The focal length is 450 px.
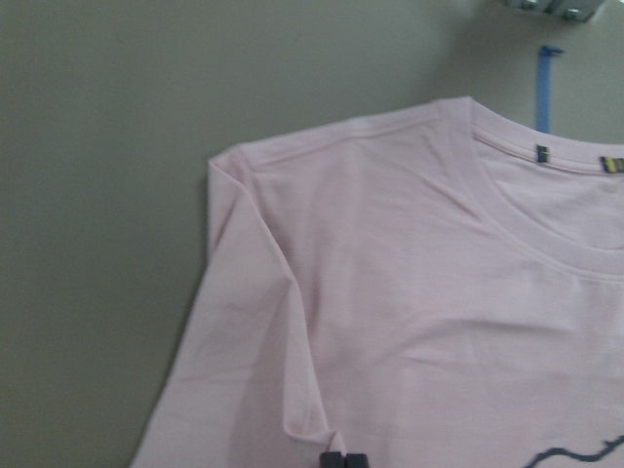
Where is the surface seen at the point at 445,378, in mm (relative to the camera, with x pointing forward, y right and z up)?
(243, 71, -76)

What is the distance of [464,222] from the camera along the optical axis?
0.272 meters

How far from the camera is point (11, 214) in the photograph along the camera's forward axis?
238 mm

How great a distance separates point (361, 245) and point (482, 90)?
14.0 cm

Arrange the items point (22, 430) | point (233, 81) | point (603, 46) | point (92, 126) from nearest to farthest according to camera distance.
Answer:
point (22, 430), point (92, 126), point (233, 81), point (603, 46)

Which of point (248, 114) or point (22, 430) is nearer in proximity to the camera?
point (22, 430)

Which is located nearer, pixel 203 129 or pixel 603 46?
pixel 203 129

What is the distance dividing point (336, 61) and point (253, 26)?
2.29 inches

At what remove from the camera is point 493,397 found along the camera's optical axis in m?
0.243

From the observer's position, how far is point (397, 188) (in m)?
0.273

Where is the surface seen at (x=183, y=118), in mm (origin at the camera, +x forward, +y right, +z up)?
(268, -76, 70)

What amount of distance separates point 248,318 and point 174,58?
0.166 metres

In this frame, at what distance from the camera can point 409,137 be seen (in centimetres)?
28.4

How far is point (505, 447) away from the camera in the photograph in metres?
0.236

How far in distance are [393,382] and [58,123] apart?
0.234 metres

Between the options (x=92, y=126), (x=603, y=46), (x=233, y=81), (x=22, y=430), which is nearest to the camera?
(x=22, y=430)

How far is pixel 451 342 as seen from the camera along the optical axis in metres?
0.249

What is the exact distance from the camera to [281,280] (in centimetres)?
24.2

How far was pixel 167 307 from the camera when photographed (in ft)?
0.771

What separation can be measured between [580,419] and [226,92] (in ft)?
0.902

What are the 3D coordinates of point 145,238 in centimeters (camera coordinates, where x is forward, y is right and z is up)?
(24.4, -9.0, -0.1)

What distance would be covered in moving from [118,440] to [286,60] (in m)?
0.234

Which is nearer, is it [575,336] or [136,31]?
[575,336]
